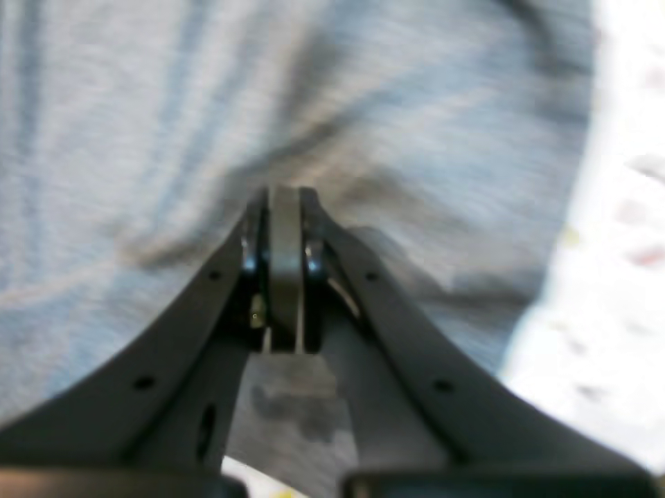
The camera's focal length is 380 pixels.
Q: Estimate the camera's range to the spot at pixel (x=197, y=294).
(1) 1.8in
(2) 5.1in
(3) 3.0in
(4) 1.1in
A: 3
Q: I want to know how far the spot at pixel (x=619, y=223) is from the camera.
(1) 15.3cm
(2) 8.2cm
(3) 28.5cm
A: 1
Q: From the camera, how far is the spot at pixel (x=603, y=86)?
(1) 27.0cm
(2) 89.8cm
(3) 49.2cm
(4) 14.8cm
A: 4
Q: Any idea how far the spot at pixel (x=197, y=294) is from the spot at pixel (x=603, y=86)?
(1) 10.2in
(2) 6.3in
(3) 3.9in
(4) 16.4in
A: 2
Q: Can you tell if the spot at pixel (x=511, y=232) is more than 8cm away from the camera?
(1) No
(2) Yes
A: 2
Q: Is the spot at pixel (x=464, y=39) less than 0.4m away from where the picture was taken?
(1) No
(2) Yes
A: 2
